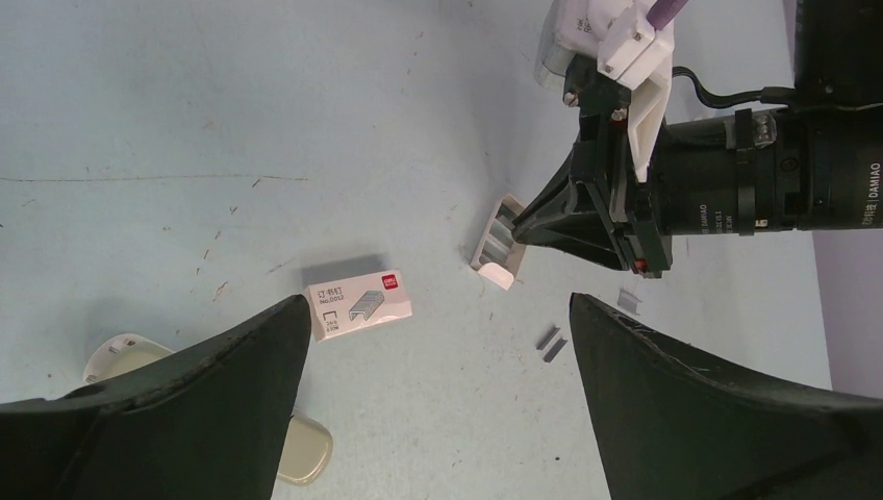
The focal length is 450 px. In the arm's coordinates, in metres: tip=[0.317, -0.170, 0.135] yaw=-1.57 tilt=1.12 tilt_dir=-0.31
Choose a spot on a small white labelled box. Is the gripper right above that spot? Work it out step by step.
Small white labelled box: pixel (357, 302)
Going straight down, the gripper lands at: (335, 310)
Error right in the image ≈ 0.013 m
Error up in the image ≈ 0.005 m
Image right, in the arm's axes = (cos(yaw), sin(yaw)) = (cos(-1.57), sin(-1.57)) = (0.001, -1.000)
Image up, in the arm's axes = (-sin(yaw), cos(yaw)) = (1.000, 0.001)
Move = error right × image right + error up × image up = 0.013 × (0.001, -1.000) + 0.005 × (1.000, 0.001) = (0.005, -0.013) m
Target = tip + move = (0.317, -0.170) + (0.005, -0.013) = (0.322, -0.183) m
Length of the move = √(0.005² + (-0.013)²) = 0.014 m
Lined up (within 0.02 m)? 0.014 < 0.02, so yes
